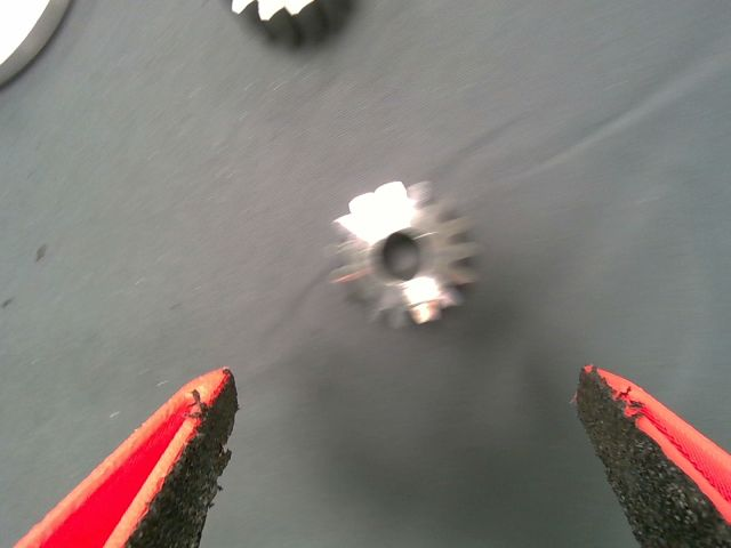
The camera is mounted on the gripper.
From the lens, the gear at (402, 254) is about 6.0in away.
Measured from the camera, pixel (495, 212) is 5.9in away.
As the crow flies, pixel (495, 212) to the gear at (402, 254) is 1.3in.
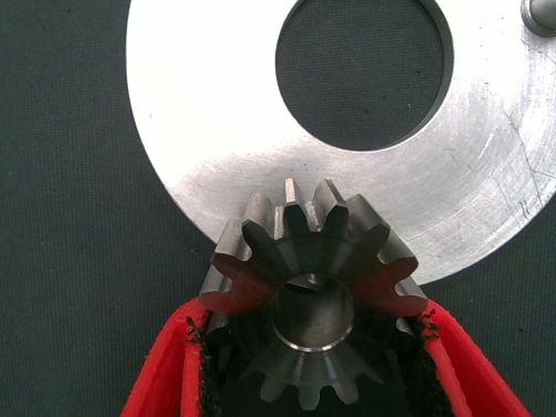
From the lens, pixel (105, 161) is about 5.3in away.
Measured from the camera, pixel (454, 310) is 5.6in away.
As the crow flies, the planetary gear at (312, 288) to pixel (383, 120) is 2.7in.
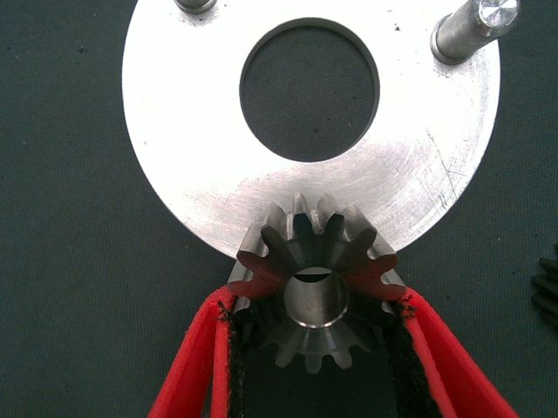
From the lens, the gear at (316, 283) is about 3.6in away.
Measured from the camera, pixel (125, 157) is 5.2in away.
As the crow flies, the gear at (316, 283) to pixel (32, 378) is 5.7in.
